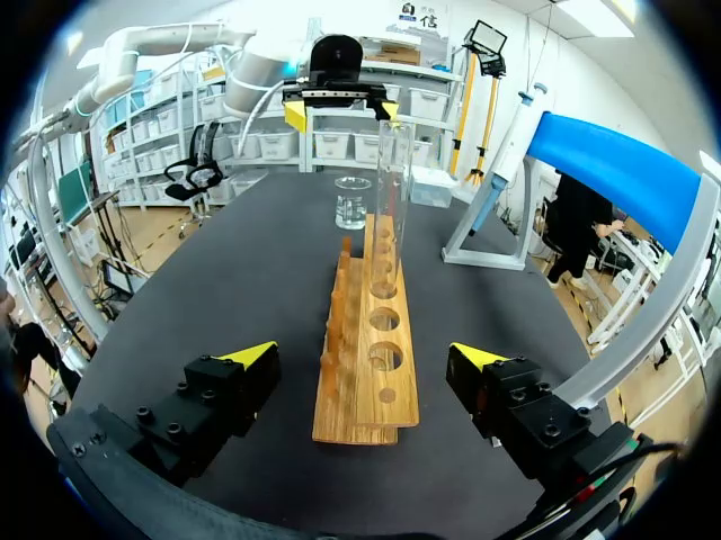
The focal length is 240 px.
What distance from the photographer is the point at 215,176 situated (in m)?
1.586

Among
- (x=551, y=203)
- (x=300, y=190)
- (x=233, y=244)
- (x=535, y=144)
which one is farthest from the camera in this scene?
(x=551, y=203)

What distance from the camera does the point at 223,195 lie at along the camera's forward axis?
200.6cm

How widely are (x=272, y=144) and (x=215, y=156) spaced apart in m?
0.652

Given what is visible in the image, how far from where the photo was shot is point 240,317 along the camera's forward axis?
0.815 feet

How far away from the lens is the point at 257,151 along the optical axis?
1.730 m

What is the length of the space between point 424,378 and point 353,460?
10.6 centimetres

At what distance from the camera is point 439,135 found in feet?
6.325

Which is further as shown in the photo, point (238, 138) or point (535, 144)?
point (238, 138)

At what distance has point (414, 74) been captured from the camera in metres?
1.468

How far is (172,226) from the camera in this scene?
6.000 ft

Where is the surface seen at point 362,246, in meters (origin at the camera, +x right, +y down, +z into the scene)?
(-0.005, -0.026, 0.388)

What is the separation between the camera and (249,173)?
6.657ft

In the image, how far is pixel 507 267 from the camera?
36.7 cm

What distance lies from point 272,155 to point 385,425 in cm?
204.8

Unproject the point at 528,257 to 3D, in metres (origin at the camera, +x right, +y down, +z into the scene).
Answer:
(0.339, -0.012, 0.409)

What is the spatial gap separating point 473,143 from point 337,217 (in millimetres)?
2179

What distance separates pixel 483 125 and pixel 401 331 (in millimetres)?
2454

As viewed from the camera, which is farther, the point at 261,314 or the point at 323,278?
the point at 323,278

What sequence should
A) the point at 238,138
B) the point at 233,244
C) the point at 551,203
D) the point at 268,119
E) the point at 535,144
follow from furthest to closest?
the point at 268,119, the point at 238,138, the point at 551,203, the point at 233,244, the point at 535,144

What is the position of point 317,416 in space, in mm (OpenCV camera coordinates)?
(-39, 125, 160)

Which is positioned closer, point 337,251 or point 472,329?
point 472,329

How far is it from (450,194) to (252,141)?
71.96 inches
